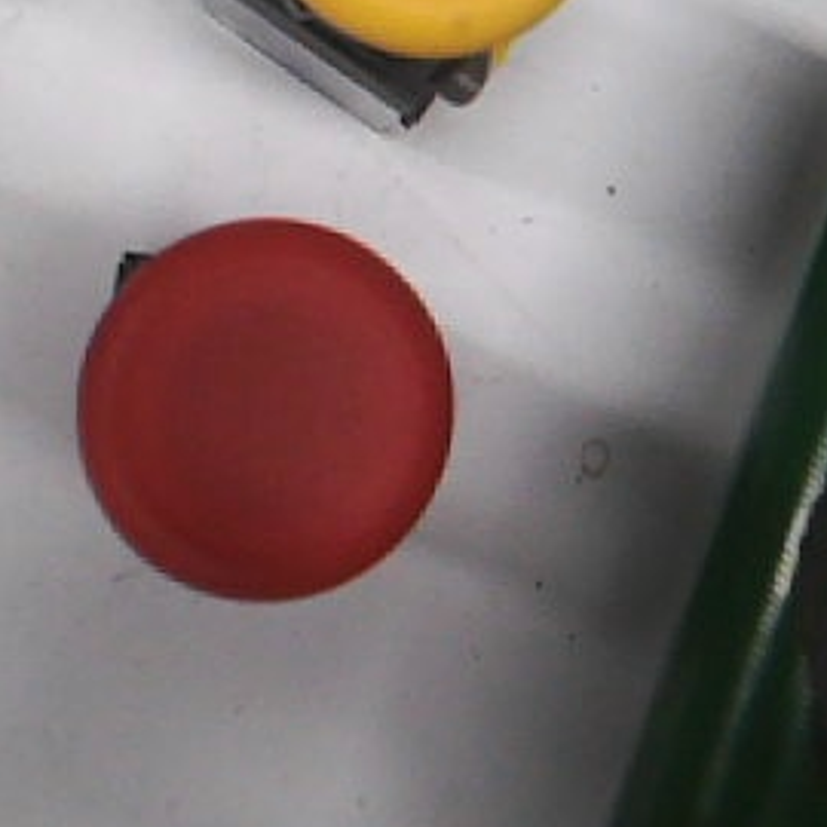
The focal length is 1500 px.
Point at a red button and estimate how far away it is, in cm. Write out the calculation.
Pixel: (268, 387)
Opposite edges: (266, 222), (266, 598)
Size in pixels = 598 - 222 = 376 px
Physical size ~ 3.8 cm
Depth = focal length * physical size / size in pixels = 1500 * 3.8 / 376 = 15.2 cm
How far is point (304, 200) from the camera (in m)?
0.229
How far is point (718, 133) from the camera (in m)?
0.239
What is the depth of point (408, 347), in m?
0.154
